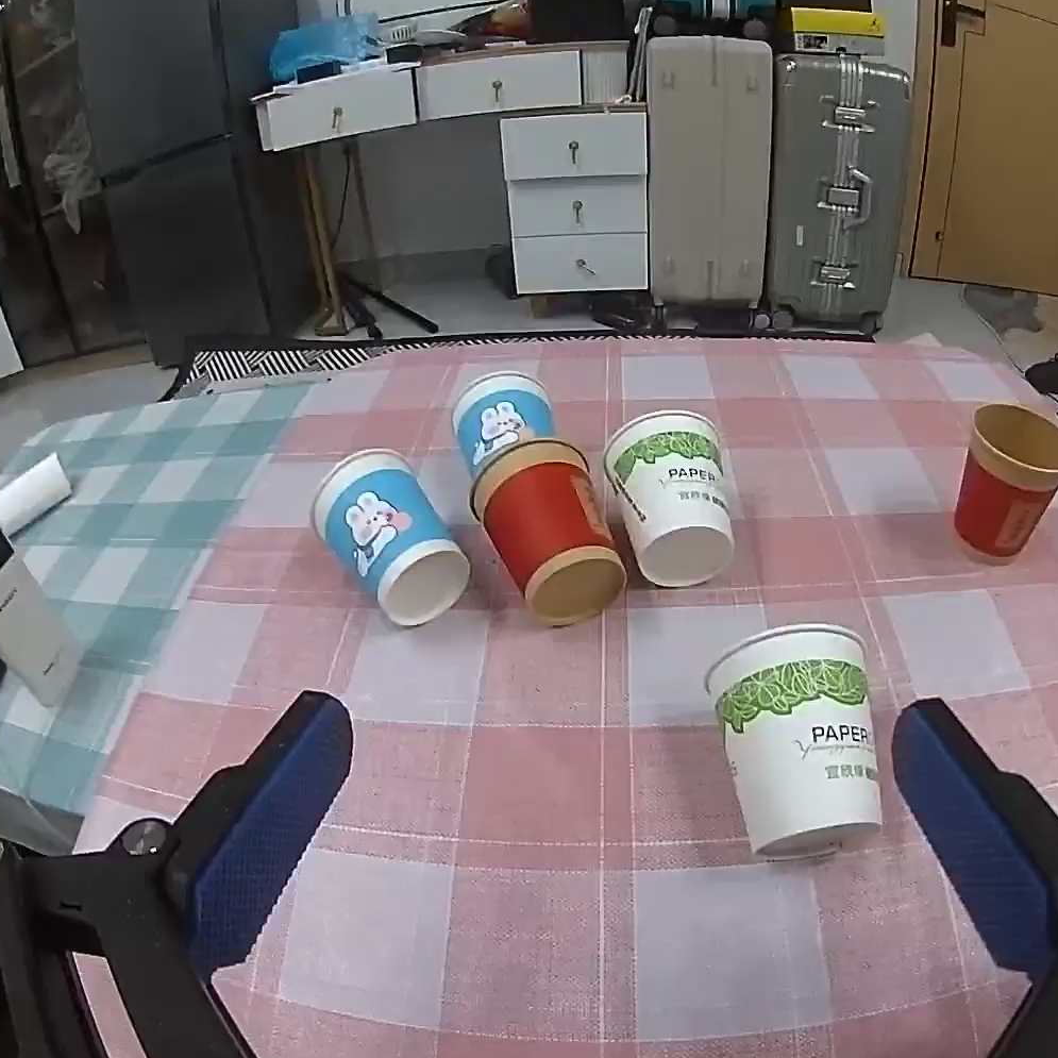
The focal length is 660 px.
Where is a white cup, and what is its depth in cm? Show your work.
Location: (665, 464)
Edges: (649, 413), (706, 579)
Size in pixels = √((706 − 649)² + (579 − 413)²) = 176 px
Physical size ≈ 10.4 cm
Depth = focal length × physical size ÷ size in pixels = 660 × 10.4 ÷ 176 = 39.0 cm
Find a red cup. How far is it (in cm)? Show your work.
Location: (534, 502)
Edges: (515, 444), (578, 622)
Size in pixels = √((578 − 515)² + (622 − 444)²) = 189 px
Physical size ≈ 10.5 cm
Depth = focal length × physical size ÷ size in pixels = 660 × 10.5 ÷ 189 = 36.7 cm
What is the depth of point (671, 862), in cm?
25.3
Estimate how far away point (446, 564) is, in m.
0.344
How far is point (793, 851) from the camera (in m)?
0.238
